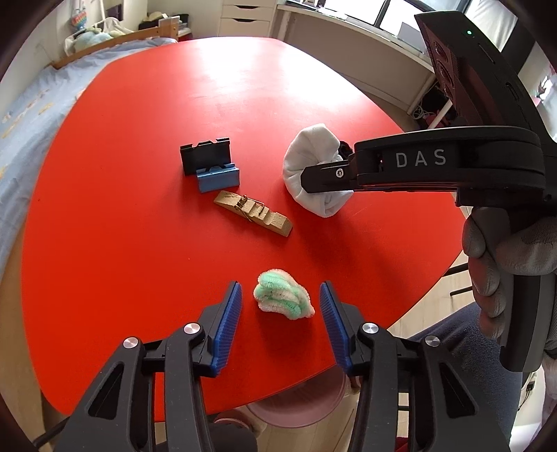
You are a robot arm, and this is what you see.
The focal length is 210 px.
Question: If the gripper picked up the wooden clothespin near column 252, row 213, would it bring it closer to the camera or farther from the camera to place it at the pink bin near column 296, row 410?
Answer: farther

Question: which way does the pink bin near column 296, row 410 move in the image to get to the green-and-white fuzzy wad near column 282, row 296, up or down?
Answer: up

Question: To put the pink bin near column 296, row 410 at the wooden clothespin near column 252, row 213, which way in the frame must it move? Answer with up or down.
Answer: up

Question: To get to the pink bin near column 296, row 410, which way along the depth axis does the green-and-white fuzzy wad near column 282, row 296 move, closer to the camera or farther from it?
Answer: farther

